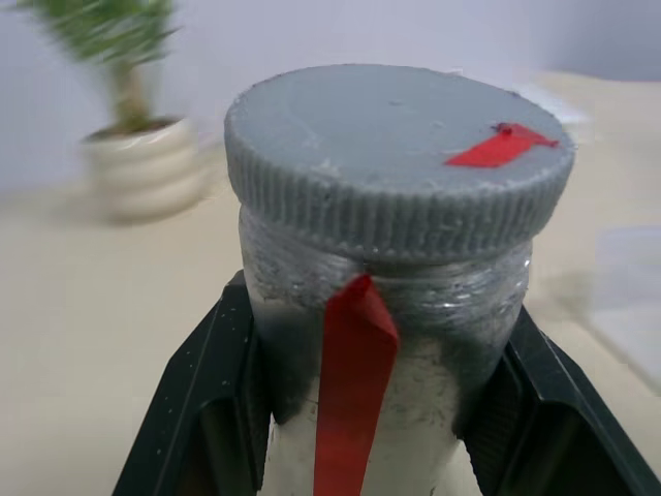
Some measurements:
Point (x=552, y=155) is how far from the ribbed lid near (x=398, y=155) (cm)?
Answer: 2.2 cm
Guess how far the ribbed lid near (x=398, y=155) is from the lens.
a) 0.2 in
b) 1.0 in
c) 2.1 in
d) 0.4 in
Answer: c
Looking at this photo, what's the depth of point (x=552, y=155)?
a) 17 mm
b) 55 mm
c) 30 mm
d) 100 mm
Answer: b
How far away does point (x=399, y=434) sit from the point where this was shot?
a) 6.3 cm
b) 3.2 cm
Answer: a
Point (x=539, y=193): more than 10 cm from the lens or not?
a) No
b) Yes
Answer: a
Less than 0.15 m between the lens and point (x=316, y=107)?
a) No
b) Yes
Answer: b
